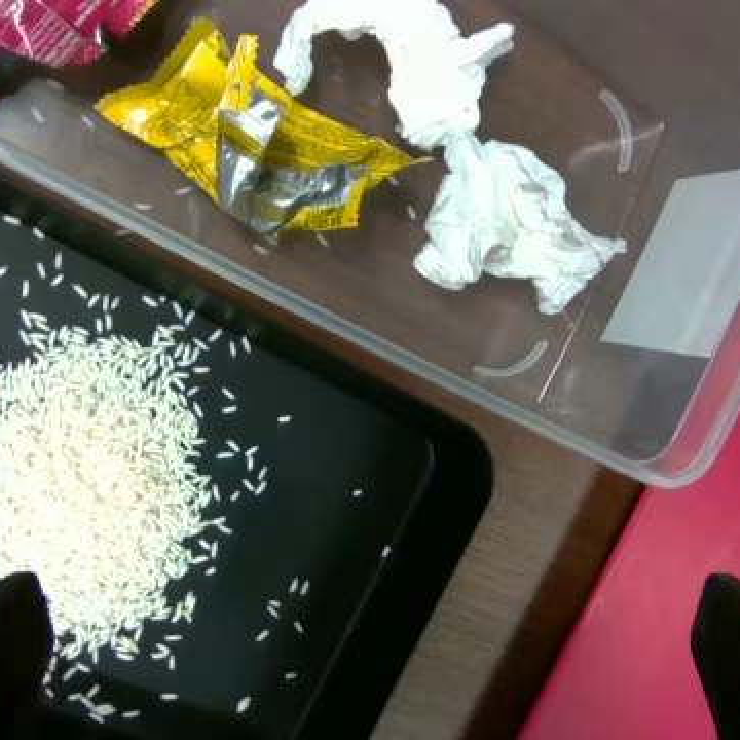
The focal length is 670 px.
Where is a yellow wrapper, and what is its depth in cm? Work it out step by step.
Location: (181, 112)
Endpoints: (164, 64), (356, 211)
Size in the image = √((356 − 164)² + (211 − 64)²) = 242 px
Real size ≈ 9.0 cm
Distance from the camera = focal length × real size ÷ size in the image = 670 × 9.0 ÷ 242 = 24.9 cm
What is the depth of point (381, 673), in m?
0.272
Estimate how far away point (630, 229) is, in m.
0.315
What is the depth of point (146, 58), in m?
0.249
